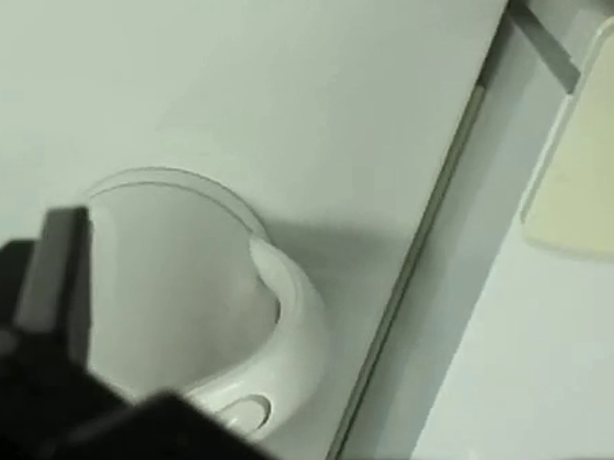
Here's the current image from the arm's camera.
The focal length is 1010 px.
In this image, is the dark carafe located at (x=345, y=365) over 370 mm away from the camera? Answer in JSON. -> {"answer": null}
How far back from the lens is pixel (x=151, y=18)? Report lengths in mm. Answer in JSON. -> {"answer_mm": 654}
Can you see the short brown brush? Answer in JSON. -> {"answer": false}
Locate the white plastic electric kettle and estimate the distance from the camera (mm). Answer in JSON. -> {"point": [178, 284], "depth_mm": 625}
